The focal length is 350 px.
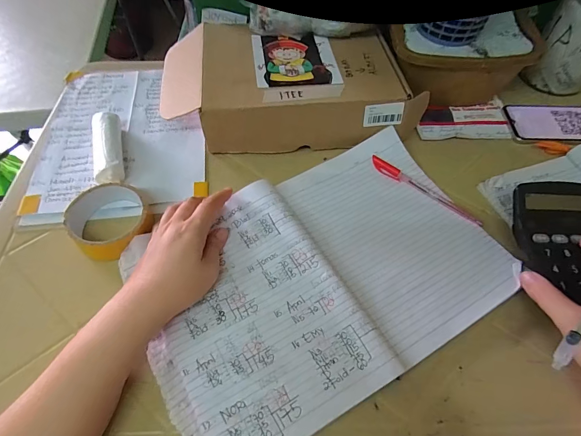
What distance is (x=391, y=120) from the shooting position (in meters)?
0.450

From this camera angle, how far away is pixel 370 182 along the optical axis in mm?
441

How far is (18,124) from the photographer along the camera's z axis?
2.846 ft

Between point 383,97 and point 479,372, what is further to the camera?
point 383,97

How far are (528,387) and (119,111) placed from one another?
0.593 m

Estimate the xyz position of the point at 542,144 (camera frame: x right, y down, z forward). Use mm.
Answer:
(350, -101, 482)

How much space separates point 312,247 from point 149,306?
16.8 centimetres

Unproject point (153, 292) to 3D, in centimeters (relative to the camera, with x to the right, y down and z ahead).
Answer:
(-11.6, 6.3, 29.2)

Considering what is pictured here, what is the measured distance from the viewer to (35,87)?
2.506 feet

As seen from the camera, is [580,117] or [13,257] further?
[580,117]

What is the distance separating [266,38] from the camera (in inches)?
19.73

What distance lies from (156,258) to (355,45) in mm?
401

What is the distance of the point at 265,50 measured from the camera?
1.585 ft

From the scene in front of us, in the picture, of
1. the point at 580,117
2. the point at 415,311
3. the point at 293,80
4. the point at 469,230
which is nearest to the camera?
the point at 415,311

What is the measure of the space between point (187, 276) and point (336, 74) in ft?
1.066

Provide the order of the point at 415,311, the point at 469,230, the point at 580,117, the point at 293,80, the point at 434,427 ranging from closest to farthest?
the point at 434,427, the point at 415,311, the point at 469,230, the point at 293,80, the point at 580,117

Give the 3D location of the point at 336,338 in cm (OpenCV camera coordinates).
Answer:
(4.3, 11.3, 32.3)

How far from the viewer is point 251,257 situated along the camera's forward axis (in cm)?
36.9

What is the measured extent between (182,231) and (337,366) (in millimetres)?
188

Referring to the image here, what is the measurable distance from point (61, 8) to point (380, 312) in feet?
3.983

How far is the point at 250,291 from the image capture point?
0.351m

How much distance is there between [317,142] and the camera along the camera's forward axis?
18.40 inches

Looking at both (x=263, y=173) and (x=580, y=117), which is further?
(x=580, y=117)
